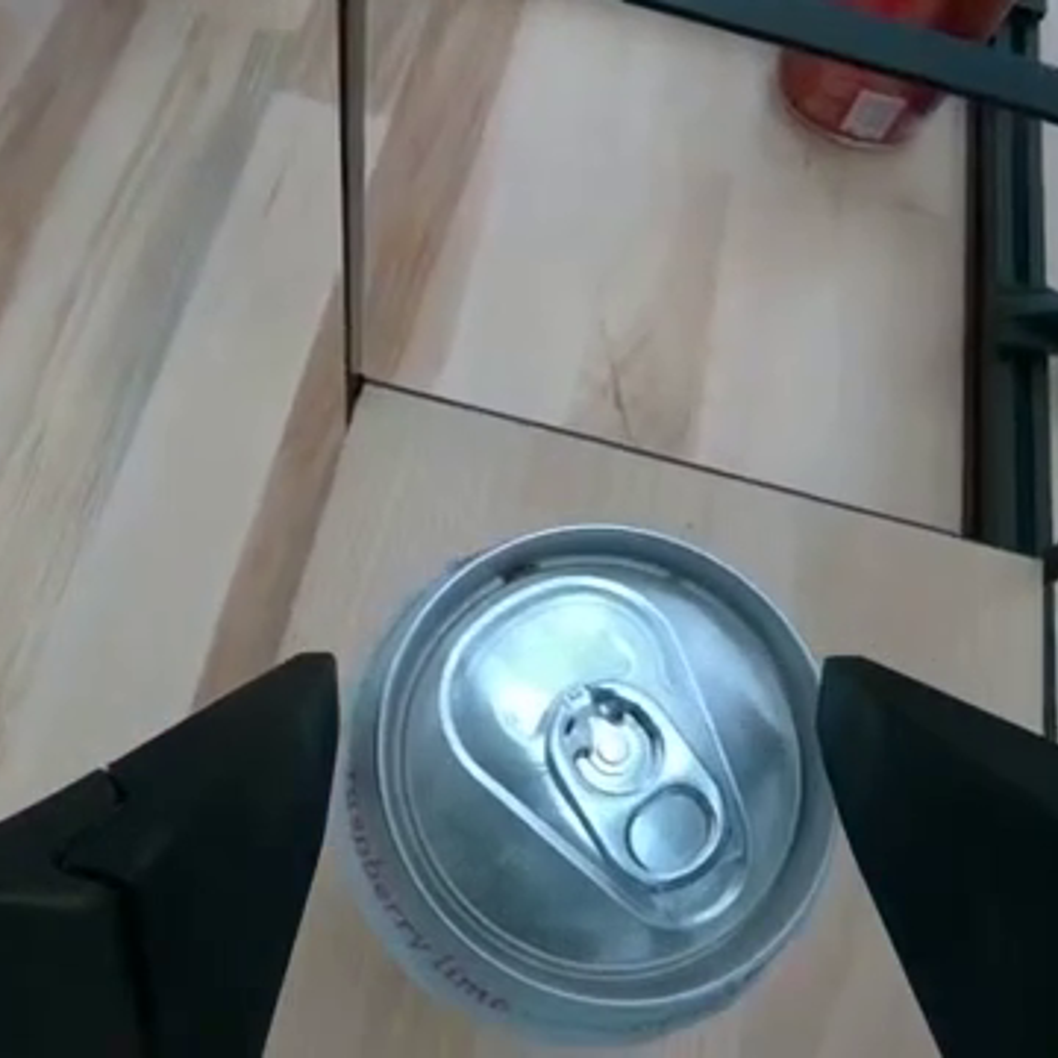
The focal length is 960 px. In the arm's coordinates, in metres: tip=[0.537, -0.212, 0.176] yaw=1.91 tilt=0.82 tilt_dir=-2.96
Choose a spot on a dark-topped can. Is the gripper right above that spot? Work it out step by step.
Dark-topped can: pixel (609, 891)
Where the gripper would land: (431, 864)
Gap right in the picture ~ 0.009 m
Gap up in the picture ~ -0.018 m
Picture right, in the arm's axes = (cos(yaw), sin(yaw)) = (cos(1.91), sin(1.91)) = (-0.333, 0.943)
Picture up, in the arm's axes = (-sin(yaw), cos(yaw)) = (-0.943, -0.333)
Move = gap right * picture right + gap up * picture up = 0.009 * (-0.333, 0.943) + (-0.018) * (-0.943, -0.333) = (0.014, 0.014) m
Target = tip + move = (0.537, -0.212) + (0.014, 0.014) = (0.551, -0.198) m
Distance to move = sqrt(0.014**2 + 0.014**2) = 0.01980 m
Lined up (within 0.02 m)? 0.01980 < 0.02, so yes
